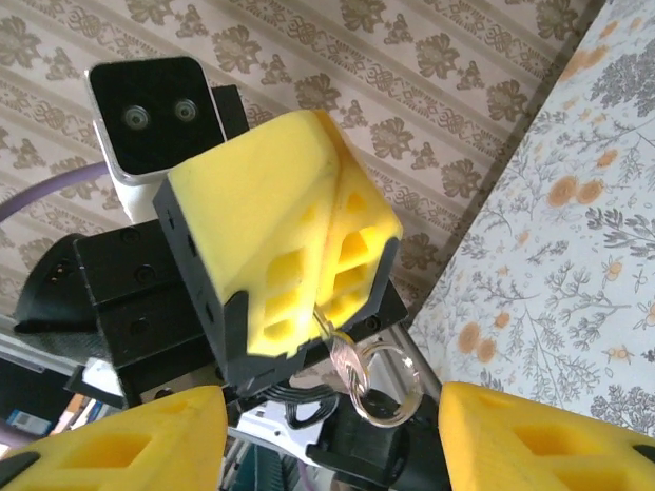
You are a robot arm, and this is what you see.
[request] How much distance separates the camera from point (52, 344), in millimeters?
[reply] Its depth is about 196 mm.
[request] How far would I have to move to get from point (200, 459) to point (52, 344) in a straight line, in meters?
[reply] The distance is about 0.162 m.
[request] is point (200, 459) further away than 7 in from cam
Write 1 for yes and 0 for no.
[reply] 0
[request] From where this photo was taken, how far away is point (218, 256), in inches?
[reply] Close to 3.4 in.
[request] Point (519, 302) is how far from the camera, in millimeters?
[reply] The camera is 451 mm from point (519, 302).
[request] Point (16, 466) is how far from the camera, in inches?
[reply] I'd estimate 2.4 in.
